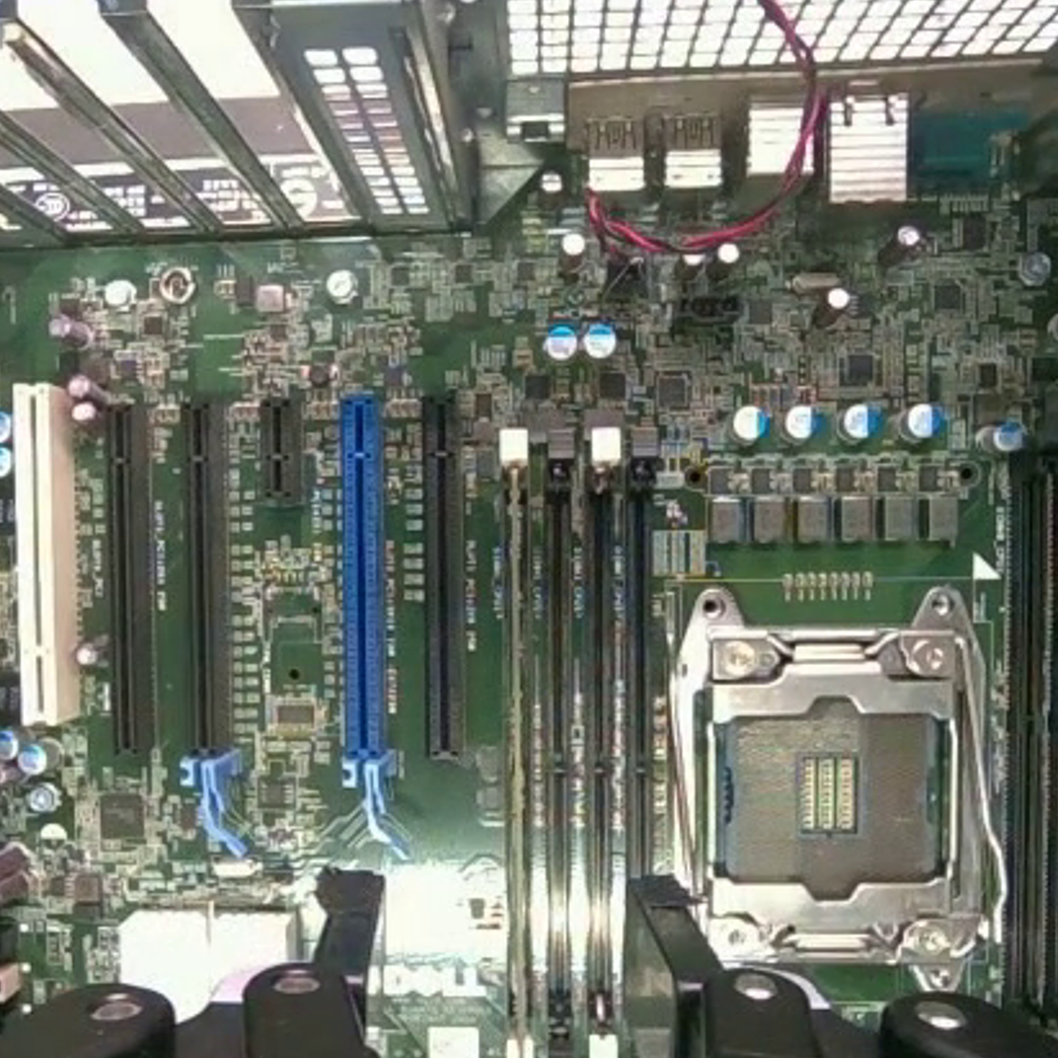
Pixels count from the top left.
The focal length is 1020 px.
How wide must the gripper open to fit around the CPU socket at (835, 840)? Answer: 7.7 centimetres.
Work out how far the CPU socket at (835, 840) is from the camera's viewpoint. Answer: 25.3 centimetres.
